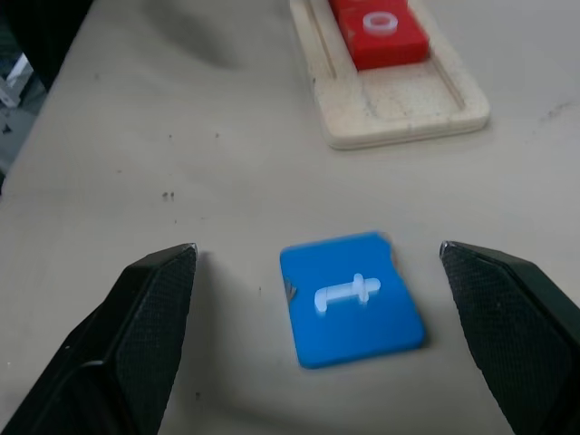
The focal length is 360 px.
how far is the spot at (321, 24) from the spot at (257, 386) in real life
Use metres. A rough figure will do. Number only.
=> 0.14
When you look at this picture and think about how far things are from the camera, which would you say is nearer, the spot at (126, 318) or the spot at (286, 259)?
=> spot at (126, 318)
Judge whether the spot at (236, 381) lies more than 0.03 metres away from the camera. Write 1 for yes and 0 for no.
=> 1
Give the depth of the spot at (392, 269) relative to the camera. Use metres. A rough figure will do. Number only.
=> 0.09
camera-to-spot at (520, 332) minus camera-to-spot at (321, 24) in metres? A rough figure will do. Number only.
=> -0.09
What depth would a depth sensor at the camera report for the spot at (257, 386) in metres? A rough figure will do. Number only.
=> 0.08
